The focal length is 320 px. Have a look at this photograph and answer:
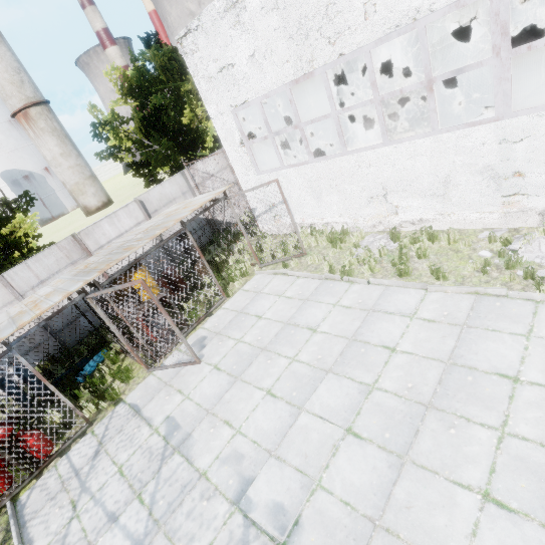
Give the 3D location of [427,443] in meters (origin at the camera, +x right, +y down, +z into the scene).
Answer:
(2.37, 2.62, 4.94)

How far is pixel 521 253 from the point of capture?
760 cm

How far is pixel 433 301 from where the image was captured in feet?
24.2

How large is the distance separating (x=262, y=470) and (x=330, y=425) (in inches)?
56.2

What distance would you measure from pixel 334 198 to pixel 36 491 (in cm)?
1157

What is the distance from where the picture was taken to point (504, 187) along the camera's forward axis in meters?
8.11

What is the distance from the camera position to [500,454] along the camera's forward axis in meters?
4.49

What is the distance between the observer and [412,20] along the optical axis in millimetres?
7301

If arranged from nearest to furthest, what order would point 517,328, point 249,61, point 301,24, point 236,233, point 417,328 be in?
point 517,328, point 417,328, point 301,24, point 249,61, point 236,233

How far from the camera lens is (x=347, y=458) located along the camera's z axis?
5178 millimetres

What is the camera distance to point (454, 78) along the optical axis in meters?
11.9

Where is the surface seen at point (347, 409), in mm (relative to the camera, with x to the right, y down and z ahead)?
(1376, 2515, 5888)

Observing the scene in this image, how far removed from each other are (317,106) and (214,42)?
7701 millimetres

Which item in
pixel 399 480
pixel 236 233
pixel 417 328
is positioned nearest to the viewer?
pixel 399 480

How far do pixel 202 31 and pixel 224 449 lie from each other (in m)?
12.2

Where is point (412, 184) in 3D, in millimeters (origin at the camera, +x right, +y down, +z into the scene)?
(3977, -2517, 9432)

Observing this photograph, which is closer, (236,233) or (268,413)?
(268,413)

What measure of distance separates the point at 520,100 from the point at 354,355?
10.5 metres

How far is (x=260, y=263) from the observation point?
12546mm

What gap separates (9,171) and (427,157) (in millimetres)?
94420

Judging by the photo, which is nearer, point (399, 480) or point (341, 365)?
point (399, 480)

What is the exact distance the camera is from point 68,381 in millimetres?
10244
